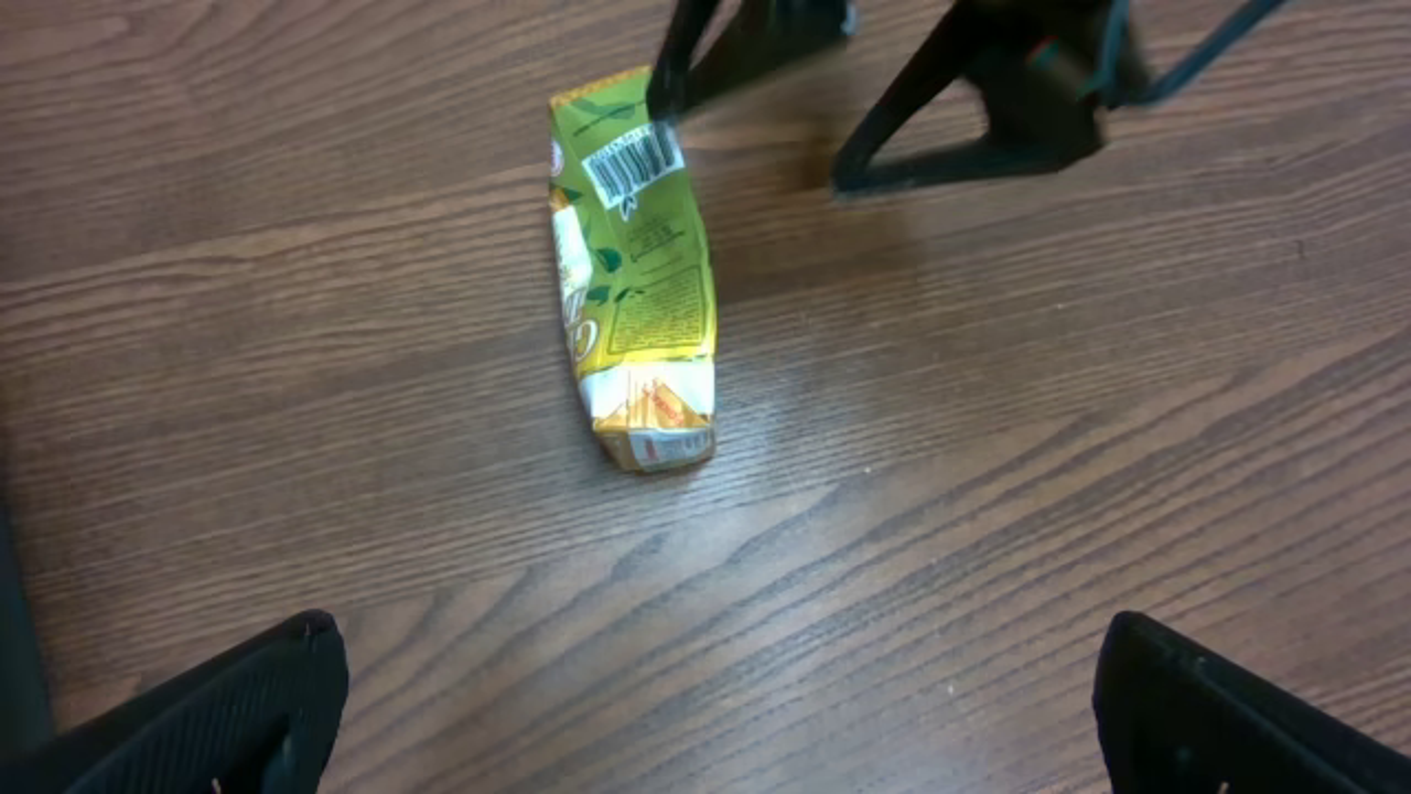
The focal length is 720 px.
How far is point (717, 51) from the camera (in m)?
0.18
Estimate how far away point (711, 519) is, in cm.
26.8
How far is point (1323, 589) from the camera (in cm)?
27.1
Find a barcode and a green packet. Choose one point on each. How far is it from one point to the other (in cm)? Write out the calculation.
Barcode: pixel (640, 157), depth ≈ 23.9 cm
Green packet: pixel (629, 232), depth ≈ 23.9 cm
Gap across the image ≈ 2.5 cm
Depth gap = 23.9 - 23.9 = 0.0 cm
Total distance = √(gap across the image² + depth gap²) = √(2.5² + 0.0²) = 2.5 cm
